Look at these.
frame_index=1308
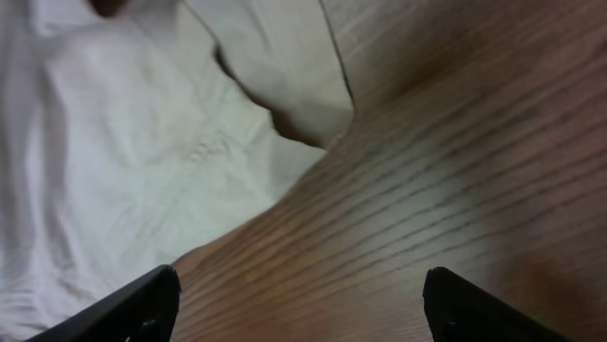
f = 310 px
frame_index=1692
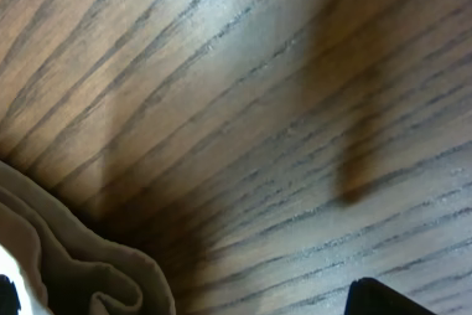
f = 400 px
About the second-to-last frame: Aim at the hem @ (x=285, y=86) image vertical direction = up
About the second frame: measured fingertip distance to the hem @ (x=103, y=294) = 0.046 m
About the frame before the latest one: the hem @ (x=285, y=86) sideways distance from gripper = 0.008 m left
